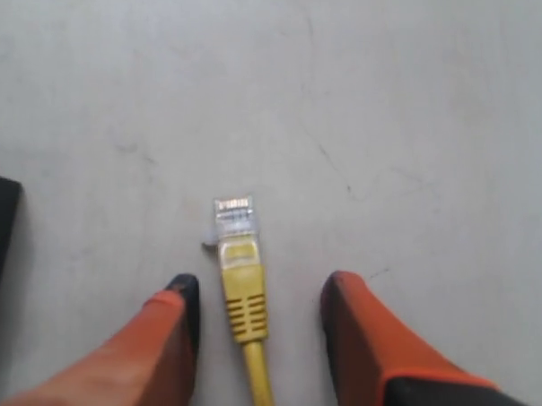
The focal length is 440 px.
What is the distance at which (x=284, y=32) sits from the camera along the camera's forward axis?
14.1 cm

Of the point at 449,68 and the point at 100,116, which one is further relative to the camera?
the point at 449,68

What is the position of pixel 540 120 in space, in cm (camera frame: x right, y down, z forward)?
(9.5, -2.9, 15.6)

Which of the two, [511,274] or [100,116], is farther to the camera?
[511,274]

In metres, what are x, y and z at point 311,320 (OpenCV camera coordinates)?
(0.012, 0.036, 0.136)

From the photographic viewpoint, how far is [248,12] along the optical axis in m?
0.139

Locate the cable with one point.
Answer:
(244, 315)

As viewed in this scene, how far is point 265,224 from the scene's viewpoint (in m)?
0.135

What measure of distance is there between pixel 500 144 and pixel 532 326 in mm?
61

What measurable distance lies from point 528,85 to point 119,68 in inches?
5.43

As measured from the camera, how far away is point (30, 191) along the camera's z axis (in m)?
0.122

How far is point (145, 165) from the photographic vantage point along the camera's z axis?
129 mm

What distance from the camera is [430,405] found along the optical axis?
0.213 feet

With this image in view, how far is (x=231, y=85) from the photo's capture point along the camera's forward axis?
137 mm

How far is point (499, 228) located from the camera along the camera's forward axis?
149 millimetres

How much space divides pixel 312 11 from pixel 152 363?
4.64 inches
